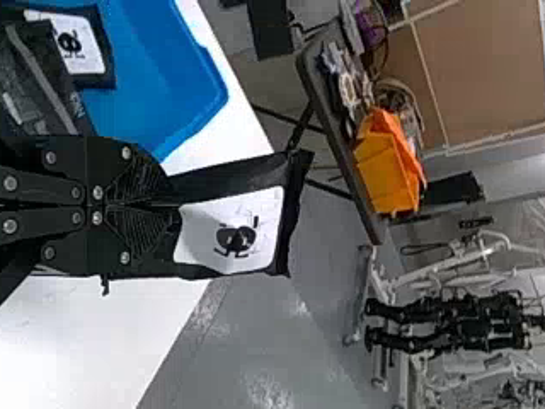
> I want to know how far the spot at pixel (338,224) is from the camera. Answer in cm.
It's roughly 312.8 centimetres from the lens.
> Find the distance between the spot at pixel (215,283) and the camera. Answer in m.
Approximately 1.712 metres.
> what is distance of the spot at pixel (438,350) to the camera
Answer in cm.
I'd estimate 286.1 centimetres.
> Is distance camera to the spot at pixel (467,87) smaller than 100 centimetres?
No
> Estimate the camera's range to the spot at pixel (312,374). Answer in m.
I'd say 2.272 metres.
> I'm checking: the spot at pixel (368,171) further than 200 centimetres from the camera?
No
